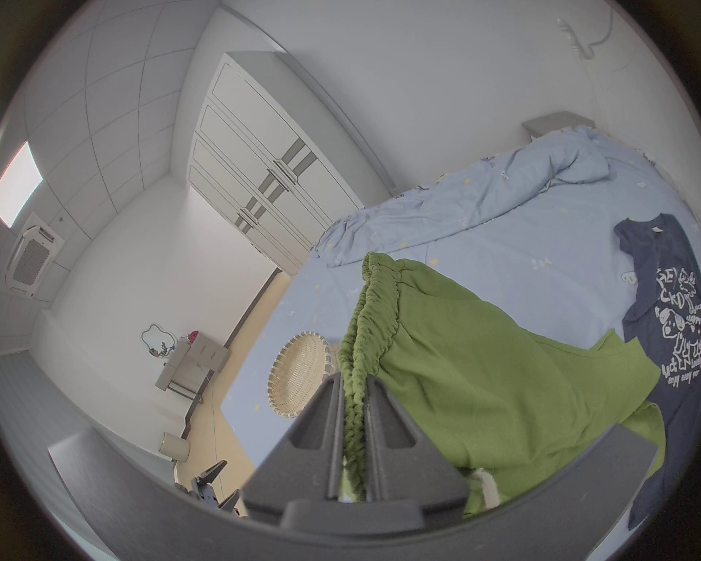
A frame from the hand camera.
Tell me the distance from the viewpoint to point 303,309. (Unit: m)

About 1.03 m.

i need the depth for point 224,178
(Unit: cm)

The depth is 137 cm.

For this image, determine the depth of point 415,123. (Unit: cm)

It's 108 cm away.

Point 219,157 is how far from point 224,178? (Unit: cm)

approx 22 cm

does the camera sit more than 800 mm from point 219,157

yes

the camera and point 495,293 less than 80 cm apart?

yes

